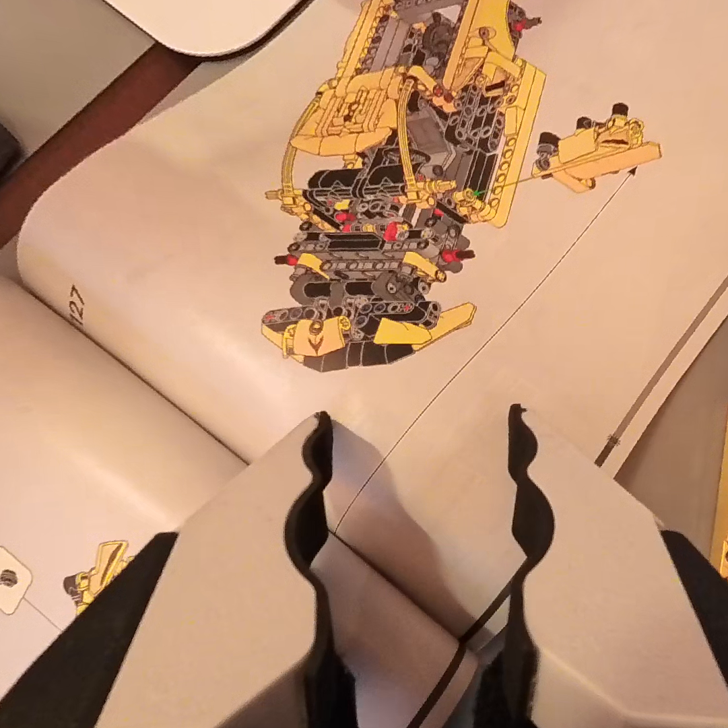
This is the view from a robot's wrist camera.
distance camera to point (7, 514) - 0.155 m
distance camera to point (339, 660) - 0.133 m
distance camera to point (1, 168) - 0.228 m
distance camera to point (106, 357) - 0.185 m
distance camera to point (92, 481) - 0.154 m
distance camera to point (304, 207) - 0.199 m
